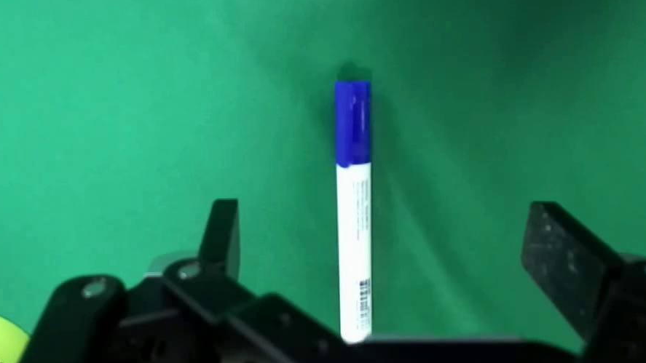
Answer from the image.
Operator: At what distance from the camera does the marker at 355,220 appear? Use millimetres. Roughly is fine.
Robot: Roughly 251 millimetres.
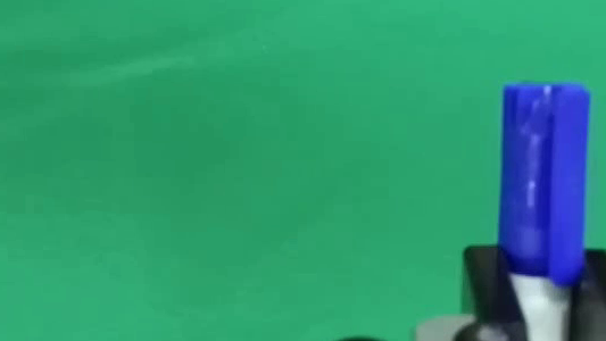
Operator: At what distance from the camera does the cap at 544,183 appear? Use millimetres. Roughly is fine.
Robot: Roughly 156 millimetres.
